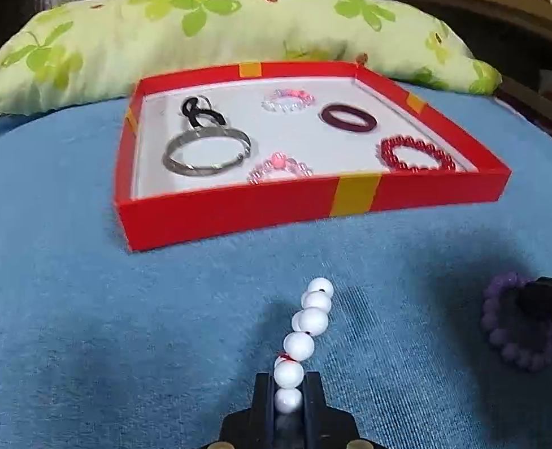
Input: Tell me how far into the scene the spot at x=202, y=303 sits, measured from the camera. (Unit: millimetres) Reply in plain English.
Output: The distance from the camera to the spot at x=202, y=303 is 152 mm.
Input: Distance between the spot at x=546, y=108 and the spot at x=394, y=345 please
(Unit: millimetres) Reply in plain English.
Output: The distance from the spot at x=546, y=108 to the spot at x=394, y=345 is 868 mm.
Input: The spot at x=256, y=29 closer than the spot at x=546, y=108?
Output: Yes.
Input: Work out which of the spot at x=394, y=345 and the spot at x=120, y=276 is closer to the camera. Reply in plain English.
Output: Of the spot at x=394, y=345 and the spot at x=120, y=276, the lower depth value goes to the spot at x=394, y=345.
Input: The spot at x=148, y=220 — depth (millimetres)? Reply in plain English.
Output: The spot at x=148, y=220 is at a depth of 164 mm.
